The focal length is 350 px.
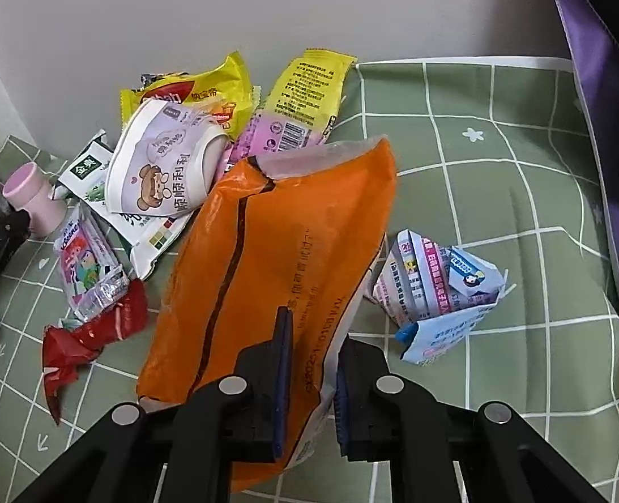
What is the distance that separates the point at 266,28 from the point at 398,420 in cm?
24.6

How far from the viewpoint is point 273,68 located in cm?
23.6

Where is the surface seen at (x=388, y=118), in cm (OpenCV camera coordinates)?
(4.9, -8.1, 20.1)

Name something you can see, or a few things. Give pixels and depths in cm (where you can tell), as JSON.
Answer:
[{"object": "green checked cloth", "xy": [507, 167], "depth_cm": 16.4}, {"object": "orange bag", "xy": [274, 241]}]

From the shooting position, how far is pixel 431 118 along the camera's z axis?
0.195 metres

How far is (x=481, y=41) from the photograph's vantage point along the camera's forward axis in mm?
194

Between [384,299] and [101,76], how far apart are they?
0.979 ft

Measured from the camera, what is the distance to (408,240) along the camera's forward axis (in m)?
0.182

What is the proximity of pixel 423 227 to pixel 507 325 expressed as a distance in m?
0.068

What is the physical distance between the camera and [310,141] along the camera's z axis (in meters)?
0.213

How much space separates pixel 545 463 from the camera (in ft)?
0.157

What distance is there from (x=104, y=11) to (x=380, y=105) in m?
0.233

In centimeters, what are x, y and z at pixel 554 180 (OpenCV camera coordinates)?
(13.7, -3.7, 15.7)

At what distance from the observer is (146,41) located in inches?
8.67

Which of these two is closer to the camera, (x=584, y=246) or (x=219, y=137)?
(x=584, y=246)

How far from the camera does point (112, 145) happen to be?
30.8cm

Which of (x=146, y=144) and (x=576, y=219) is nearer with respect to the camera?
(x=576, y=219)

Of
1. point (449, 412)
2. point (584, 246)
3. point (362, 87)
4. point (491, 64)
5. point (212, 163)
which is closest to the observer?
point (449, 412)
